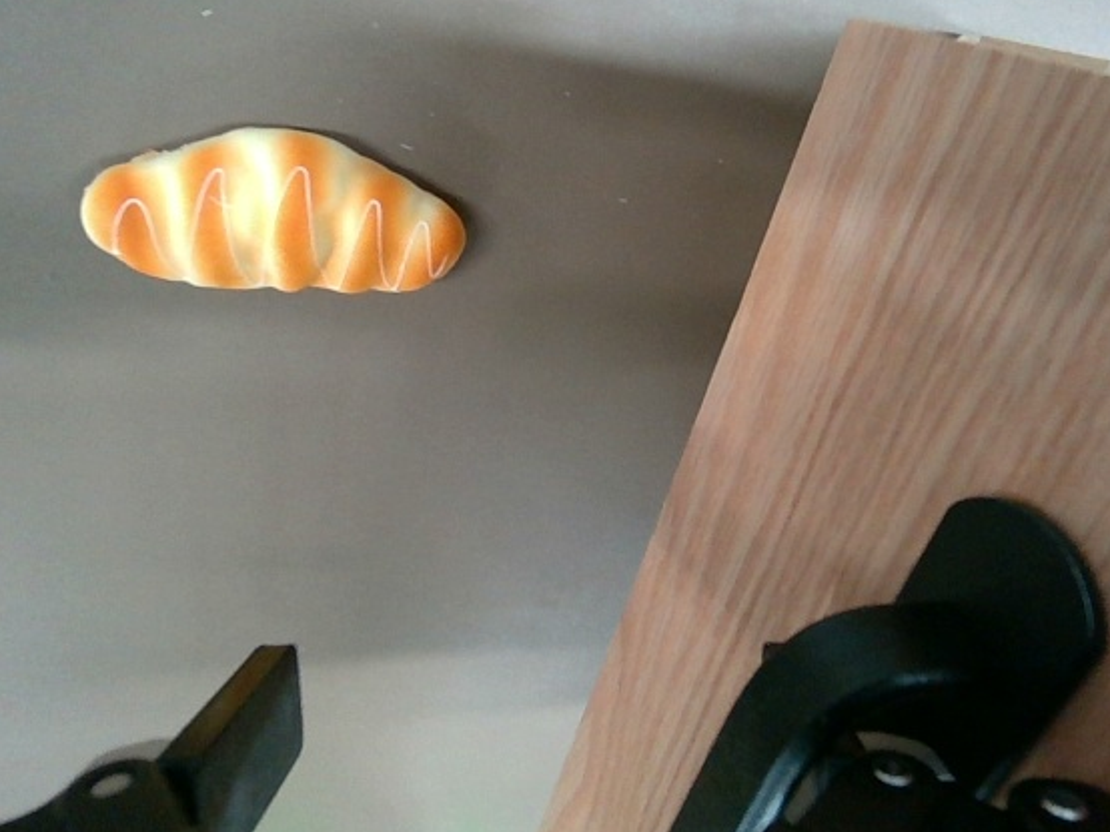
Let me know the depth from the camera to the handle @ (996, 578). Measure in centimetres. Around 11.8 cm.
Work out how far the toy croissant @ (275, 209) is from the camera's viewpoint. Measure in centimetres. Its depth is about 27.6 cm.
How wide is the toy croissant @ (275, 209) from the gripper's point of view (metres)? Maybe 0.058 m.
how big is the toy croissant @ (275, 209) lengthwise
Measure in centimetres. around 13.4 cm
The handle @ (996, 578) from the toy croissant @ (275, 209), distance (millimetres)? It comes to 250 mm.
